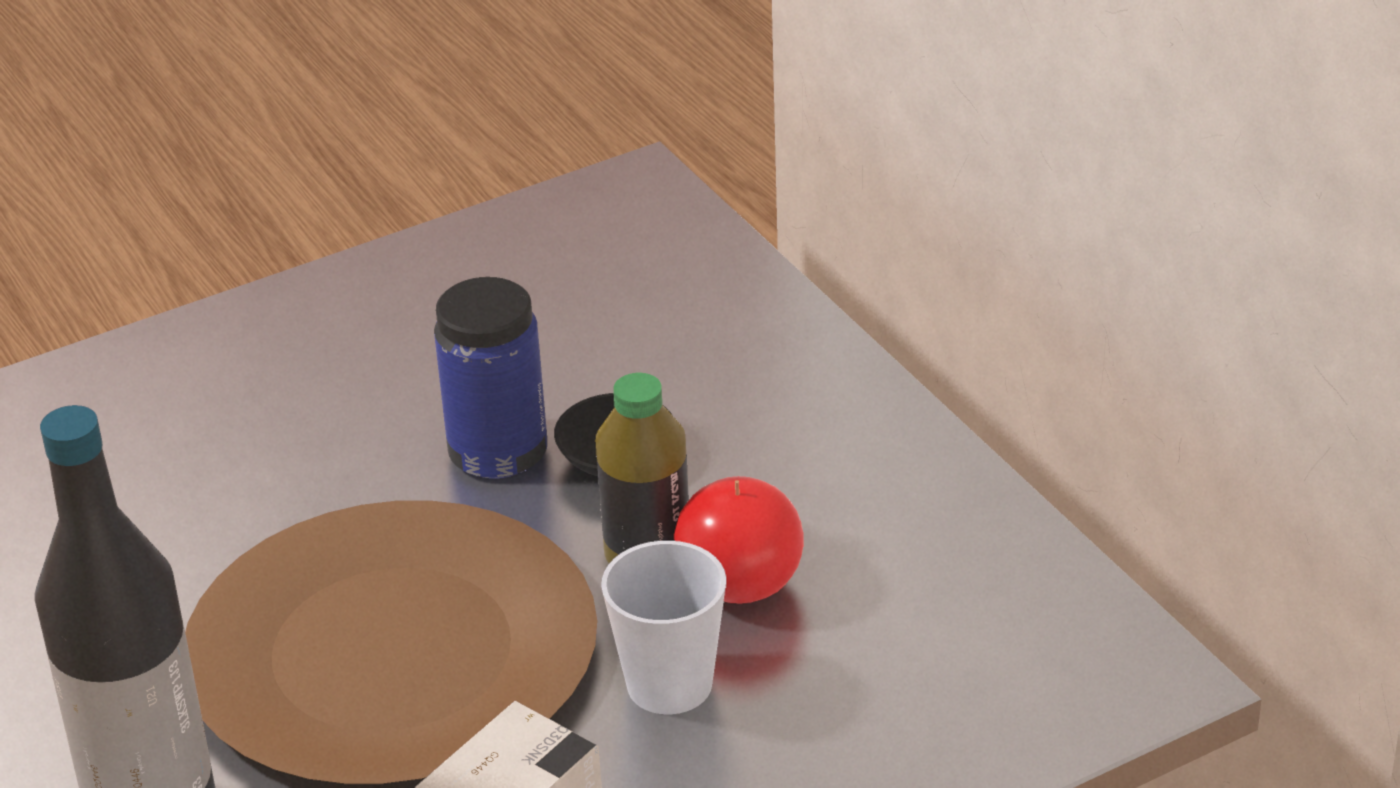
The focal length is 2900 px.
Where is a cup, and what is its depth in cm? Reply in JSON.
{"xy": [666, 622], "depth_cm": 170.1}
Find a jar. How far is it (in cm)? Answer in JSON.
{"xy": [490, 377], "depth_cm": 188.5}
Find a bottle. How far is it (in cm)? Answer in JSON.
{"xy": [114, 629], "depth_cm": 156.1}
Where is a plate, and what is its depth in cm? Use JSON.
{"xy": [387, 638], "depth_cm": 181.8}
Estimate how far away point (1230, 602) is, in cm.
196.5
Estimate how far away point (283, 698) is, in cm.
177.7
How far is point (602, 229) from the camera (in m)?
2.173
